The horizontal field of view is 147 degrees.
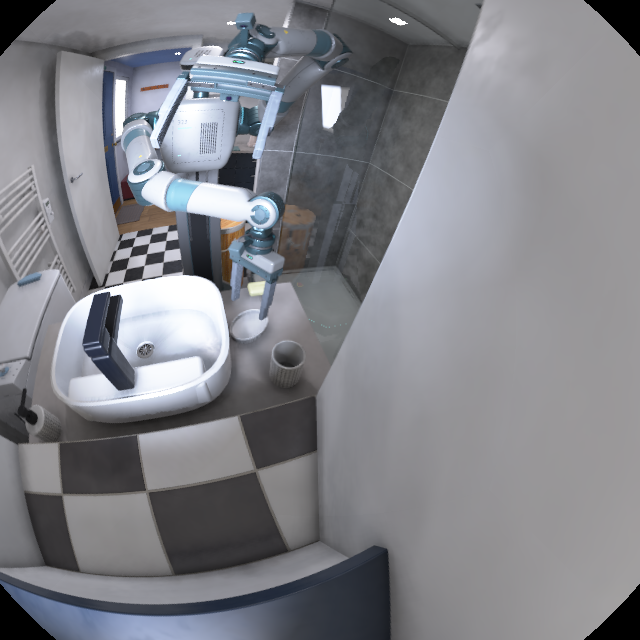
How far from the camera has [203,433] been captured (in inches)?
14.31

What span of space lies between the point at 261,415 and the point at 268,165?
1.495m

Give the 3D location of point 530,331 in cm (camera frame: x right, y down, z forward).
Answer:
(8.2, 0.4, 7.3)

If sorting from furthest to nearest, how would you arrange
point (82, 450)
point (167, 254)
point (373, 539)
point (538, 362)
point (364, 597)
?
point (167, 254) > point (82, 450) > point (373, 539) > point (364, 597) > point (538, 362)

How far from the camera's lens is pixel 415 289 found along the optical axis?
0.168 meters

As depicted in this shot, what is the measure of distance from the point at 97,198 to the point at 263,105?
81.00 inches

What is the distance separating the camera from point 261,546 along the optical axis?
262 mm

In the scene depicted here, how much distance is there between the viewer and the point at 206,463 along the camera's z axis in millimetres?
332

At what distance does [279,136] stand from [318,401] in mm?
1502

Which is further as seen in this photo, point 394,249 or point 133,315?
point 133,315

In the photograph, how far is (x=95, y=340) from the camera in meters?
0.265

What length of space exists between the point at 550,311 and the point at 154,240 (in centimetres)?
298.2

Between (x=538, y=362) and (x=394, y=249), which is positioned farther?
(x=394, y=249)

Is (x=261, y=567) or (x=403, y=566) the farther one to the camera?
(x=261, y=567)

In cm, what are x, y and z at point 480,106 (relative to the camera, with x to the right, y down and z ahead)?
(9.6, -12.8, 8.8)

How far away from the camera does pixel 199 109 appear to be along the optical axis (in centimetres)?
57.1

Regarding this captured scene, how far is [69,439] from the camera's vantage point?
0.341m

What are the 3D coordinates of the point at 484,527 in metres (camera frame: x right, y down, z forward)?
(0.073, 0.092, 0.065)

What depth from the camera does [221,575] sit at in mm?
193

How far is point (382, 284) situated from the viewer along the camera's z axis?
0.228 m

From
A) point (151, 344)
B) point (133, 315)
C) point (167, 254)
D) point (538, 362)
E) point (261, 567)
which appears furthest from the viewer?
point (167, 254)

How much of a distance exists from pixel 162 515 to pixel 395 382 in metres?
0.405

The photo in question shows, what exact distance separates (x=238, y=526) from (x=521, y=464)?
393mm
